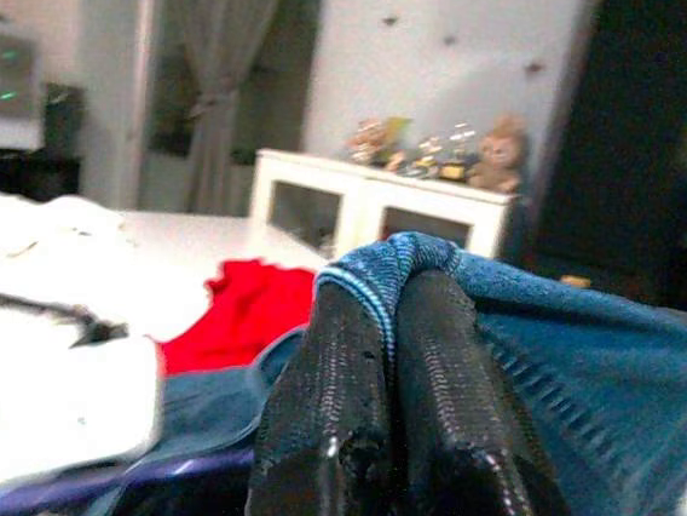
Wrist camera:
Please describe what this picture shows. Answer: A dark two-fingered gripper holds a piece of blue fabric in a room with a red cloth on a pale surface and a white cabinet topped with stuffed toys and other small items in the background.
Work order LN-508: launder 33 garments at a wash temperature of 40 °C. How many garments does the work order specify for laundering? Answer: The work order specifies 33 garments.
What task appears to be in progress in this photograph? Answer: The gripper appears to be picking up or handling a piece of blue fabric.
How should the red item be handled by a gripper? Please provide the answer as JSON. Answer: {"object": "red cloth", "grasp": "pinch a raised fold between the fingertips", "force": "gentle but firm", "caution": "lift slowly and avoid snagging nearby items"}
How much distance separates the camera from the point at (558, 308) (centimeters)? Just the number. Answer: 11.4
